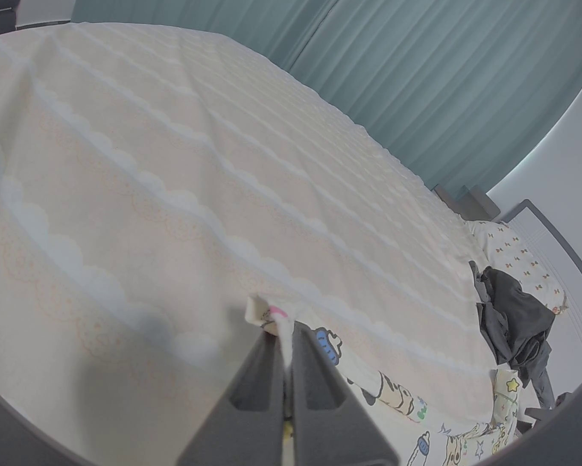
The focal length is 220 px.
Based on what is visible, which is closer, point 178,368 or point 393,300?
point 178,368

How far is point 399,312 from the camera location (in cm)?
21.7

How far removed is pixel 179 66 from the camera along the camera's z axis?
274mm

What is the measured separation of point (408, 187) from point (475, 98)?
1.01m

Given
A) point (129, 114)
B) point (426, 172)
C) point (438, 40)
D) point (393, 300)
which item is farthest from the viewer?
point (426, 172)

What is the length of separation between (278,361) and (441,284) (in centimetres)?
37.6

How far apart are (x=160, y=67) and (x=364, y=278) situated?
1.297 ft

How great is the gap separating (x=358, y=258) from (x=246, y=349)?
0.16 metres

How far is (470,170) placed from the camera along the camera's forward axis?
1.29 m

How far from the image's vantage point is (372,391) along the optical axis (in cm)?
10.8

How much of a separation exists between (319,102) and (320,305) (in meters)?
0.81

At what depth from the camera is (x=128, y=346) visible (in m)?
0.08

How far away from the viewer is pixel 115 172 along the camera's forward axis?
0.12 meters

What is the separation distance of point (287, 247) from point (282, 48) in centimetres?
122.9

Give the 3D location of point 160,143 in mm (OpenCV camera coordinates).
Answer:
(-112, -75, 162)

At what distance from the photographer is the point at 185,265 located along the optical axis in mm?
119

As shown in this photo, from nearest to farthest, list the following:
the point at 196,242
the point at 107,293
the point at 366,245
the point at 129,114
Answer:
the point at 107,293 → the point at 196,242 → the point at 129,114 → the point at 366,245

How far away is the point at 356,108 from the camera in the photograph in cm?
111.0

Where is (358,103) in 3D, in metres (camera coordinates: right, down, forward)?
(0.387, -0.723, 1.092)

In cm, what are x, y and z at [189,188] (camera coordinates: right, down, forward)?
(-7.6, -3.2, 15.4)

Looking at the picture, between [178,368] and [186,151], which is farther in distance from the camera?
[186,151]

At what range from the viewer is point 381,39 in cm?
84.0

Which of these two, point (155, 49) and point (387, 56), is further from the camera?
point (387, 56)
